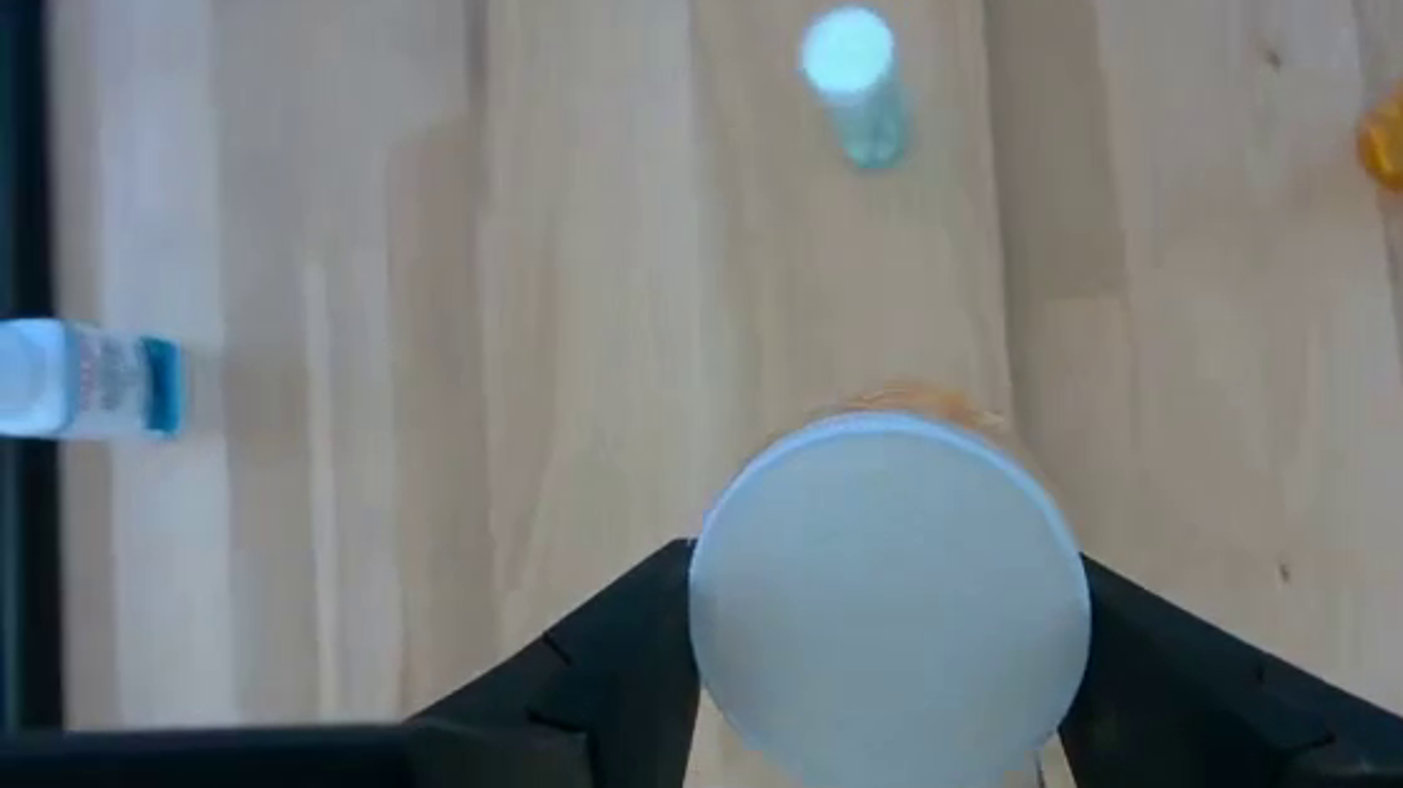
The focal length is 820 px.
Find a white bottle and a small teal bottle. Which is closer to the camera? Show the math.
White bottle: at (91, 380), depth ≈ 35.3 cm
Small teal bottle: at (849, 46), depth ≈ 23.8 cm
Depths: 23.8 < 35.3
Answer: small teal bottle
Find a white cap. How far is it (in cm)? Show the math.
Position in the image: (894, 611)
Opposite edges: (691, 607), (1088, 607)
Apparent span = 1088 - 691 = 397 px
Real span ≈ 4.2 cm
Distance from the camera = focal length · real span / apparent span = 820 · 4.2 / 397 = 8.7 cm
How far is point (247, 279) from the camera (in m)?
0.399
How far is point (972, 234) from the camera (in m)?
0.290
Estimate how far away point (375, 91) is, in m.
0.391
